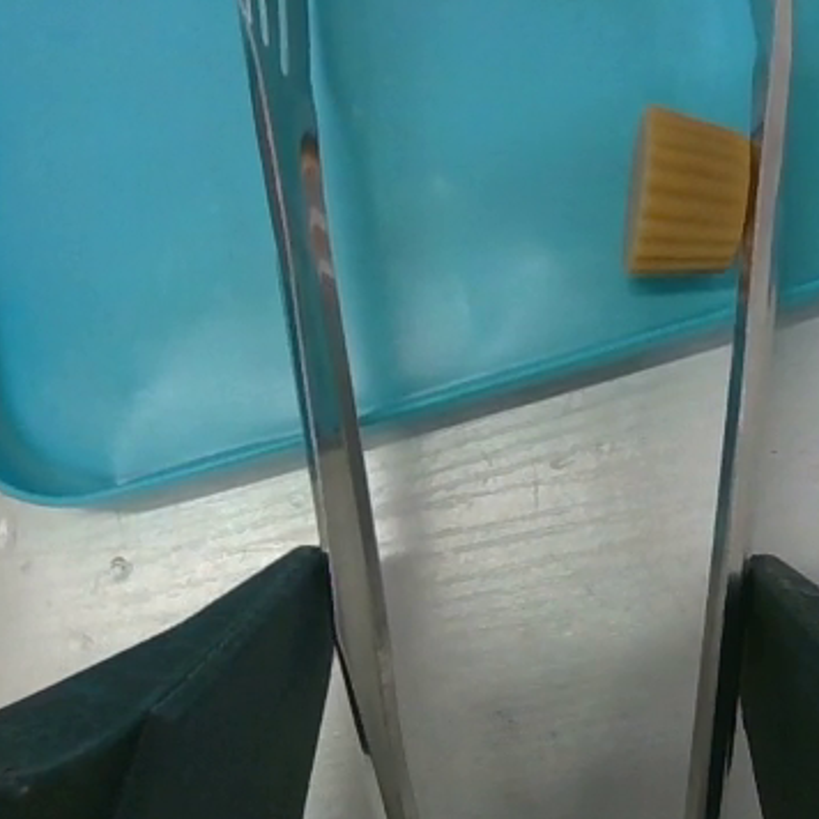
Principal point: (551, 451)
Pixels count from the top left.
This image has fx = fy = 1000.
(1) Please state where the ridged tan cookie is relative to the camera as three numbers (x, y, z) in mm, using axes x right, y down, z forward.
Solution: (20, -39, 148)
